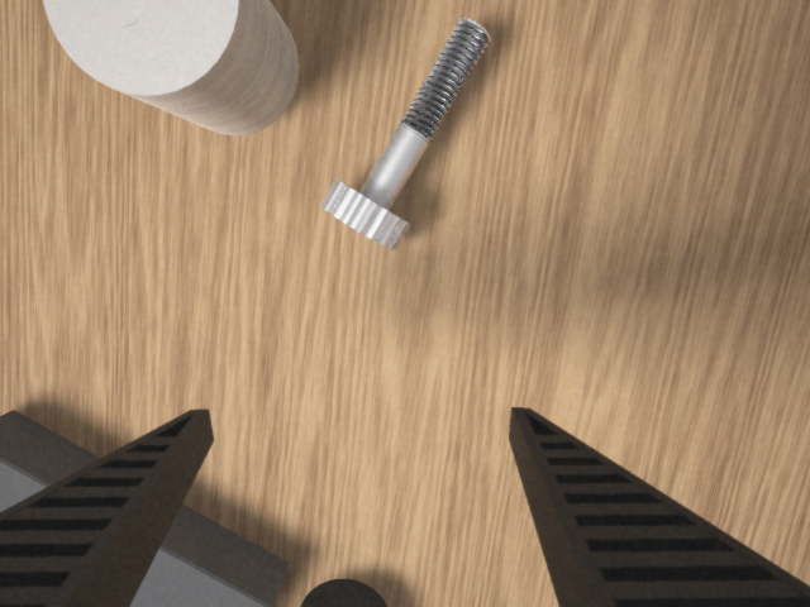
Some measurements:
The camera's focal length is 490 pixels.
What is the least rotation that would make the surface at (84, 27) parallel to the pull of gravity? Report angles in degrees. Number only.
90
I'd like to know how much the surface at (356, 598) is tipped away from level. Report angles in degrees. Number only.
90
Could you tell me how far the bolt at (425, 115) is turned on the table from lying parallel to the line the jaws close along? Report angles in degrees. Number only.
58
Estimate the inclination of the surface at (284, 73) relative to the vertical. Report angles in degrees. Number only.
0
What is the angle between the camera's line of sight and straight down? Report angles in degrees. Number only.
10
